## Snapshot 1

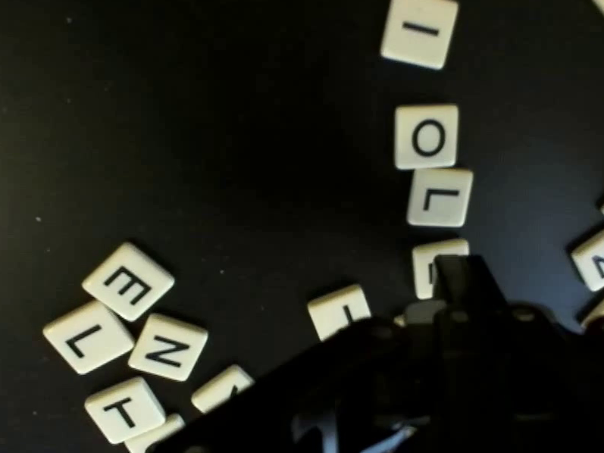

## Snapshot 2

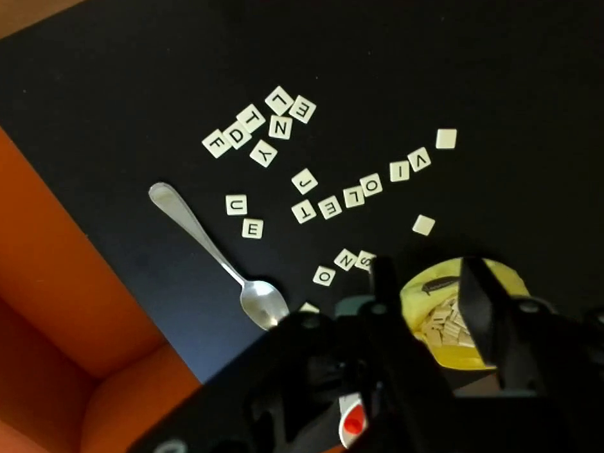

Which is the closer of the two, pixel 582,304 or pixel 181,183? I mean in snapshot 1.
pixel 181,183
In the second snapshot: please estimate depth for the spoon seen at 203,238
468 mm
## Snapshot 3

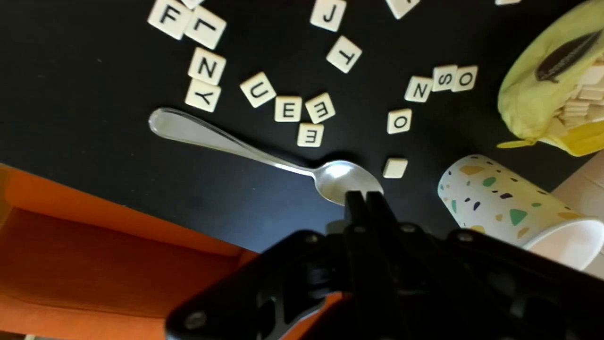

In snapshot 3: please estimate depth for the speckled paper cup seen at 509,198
272 mm
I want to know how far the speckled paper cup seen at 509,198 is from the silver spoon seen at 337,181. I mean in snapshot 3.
137 mm
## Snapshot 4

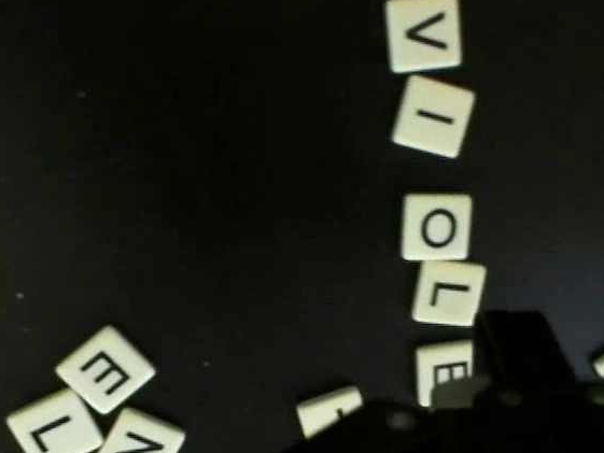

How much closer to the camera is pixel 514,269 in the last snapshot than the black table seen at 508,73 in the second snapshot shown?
199 mm
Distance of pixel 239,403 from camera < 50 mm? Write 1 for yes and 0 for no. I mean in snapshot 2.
0
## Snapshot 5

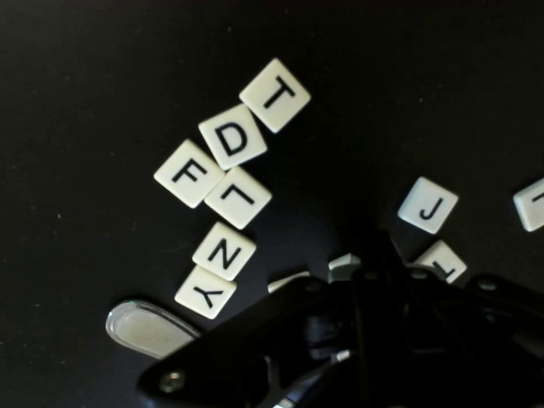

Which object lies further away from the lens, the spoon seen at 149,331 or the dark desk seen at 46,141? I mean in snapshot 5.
the spoon
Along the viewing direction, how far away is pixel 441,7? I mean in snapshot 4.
214 mm
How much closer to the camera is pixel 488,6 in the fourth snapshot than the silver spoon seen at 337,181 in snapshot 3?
91 mm
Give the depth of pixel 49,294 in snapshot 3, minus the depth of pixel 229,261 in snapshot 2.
151 mm
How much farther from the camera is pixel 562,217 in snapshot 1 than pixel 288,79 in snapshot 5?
39 mm
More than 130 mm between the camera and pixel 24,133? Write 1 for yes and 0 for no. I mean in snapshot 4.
1
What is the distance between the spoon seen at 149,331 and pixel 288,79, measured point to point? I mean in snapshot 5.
118 mm
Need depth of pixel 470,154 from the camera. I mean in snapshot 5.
166 mm
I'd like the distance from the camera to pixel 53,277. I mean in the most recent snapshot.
169 mm
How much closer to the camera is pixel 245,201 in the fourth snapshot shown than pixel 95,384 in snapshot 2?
875 mm
